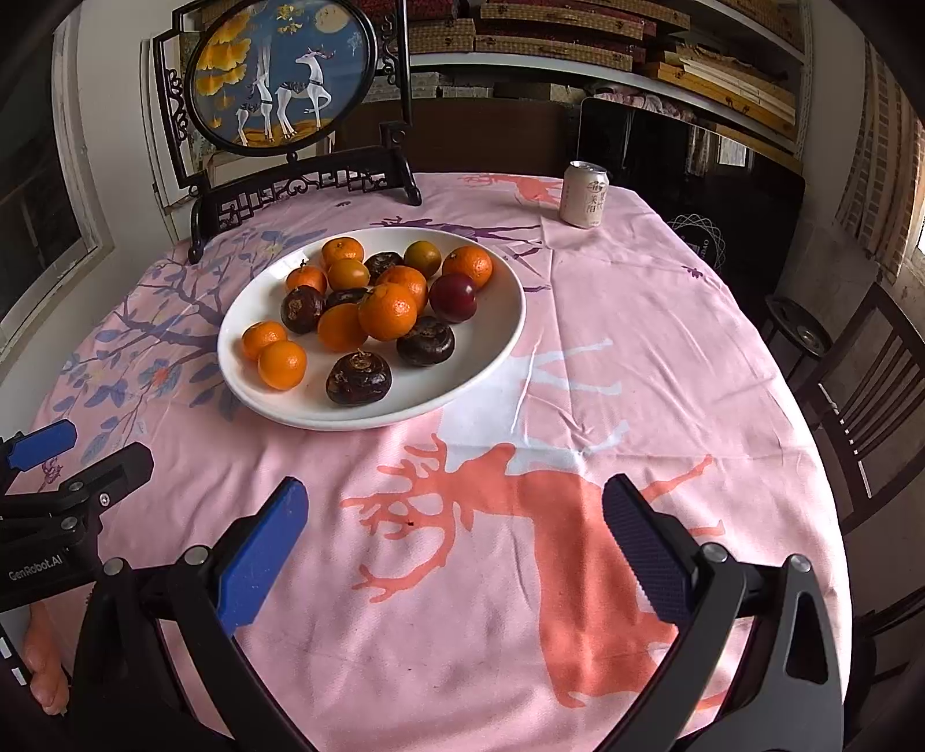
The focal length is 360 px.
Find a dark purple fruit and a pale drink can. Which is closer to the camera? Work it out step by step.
Dark purple fruit: pixel (361, 377), depth ~ 22.1 cm
Pale drink can: pixel (585, 181), depth ~ 40.1 cm
Depths: 22.1 < 40.1
Closer to the camera: dark purple fruit
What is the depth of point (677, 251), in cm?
39.7
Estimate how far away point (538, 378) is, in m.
0.254
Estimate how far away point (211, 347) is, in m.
0.282
